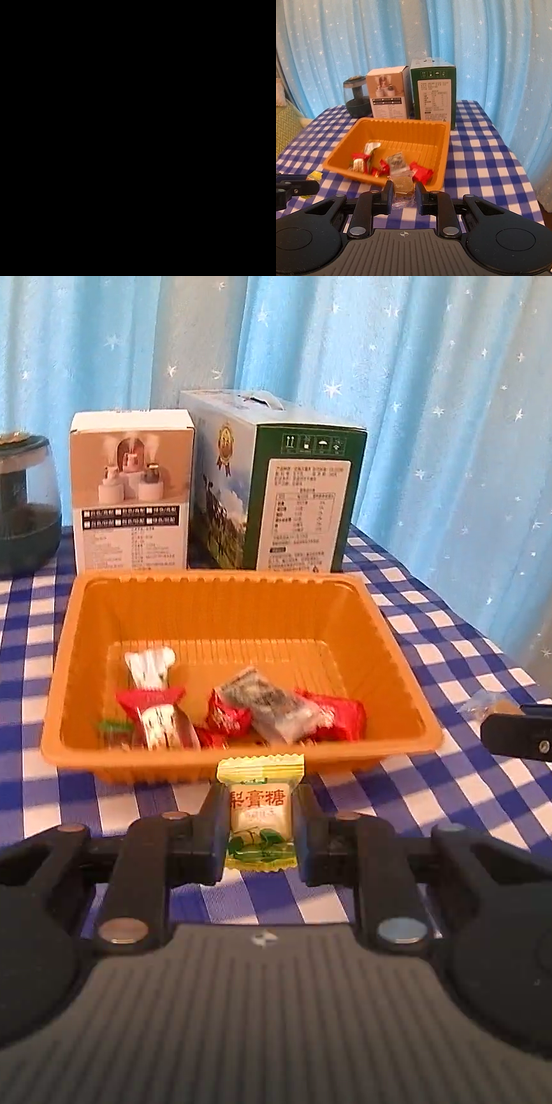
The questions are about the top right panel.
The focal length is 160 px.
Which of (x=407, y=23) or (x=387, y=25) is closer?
(x=407, y=23)

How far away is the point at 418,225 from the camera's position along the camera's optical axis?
0.267m

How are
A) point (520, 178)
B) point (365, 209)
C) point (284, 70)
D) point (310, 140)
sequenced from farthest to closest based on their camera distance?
point (284, 70)
point (310, 140)
point (520, 178)
point (365, 209)

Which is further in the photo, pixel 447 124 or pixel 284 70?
pixel 284 70

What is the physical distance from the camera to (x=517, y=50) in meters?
0.515

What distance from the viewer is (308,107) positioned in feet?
4.038

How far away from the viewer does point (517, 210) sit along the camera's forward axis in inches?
10.06

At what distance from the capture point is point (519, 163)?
1.183 feet

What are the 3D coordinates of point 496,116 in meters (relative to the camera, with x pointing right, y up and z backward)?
(0.446, 0.119, -0.769)

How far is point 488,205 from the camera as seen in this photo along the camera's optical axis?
75 millimetres

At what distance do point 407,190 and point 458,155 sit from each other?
0.304 m

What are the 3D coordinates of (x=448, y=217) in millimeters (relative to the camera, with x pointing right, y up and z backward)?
(17, -36, -66)

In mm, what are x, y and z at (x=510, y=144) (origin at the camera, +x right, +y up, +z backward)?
(559, -32, -800)

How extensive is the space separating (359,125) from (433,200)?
41.3cm

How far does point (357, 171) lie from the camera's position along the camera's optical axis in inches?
13.68

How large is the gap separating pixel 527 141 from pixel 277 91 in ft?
6.296

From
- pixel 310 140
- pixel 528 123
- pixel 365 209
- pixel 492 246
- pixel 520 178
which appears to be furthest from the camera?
pixel 528 123

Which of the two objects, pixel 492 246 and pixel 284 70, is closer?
pixel 492 246

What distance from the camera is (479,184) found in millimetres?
330

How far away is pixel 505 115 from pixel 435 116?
1.558 feet

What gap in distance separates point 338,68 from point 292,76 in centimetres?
62.1

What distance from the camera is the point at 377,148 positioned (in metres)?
0.455

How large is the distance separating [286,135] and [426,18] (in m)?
1.259
